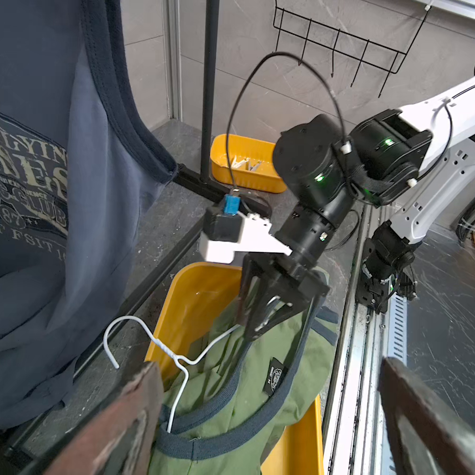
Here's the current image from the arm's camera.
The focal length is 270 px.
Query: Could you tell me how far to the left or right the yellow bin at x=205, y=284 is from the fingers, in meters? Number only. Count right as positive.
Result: -0.123
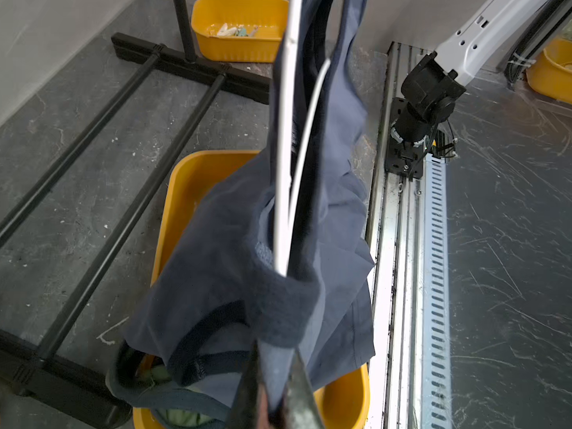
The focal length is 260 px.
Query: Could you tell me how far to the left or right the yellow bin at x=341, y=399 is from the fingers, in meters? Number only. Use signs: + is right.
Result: +0.078
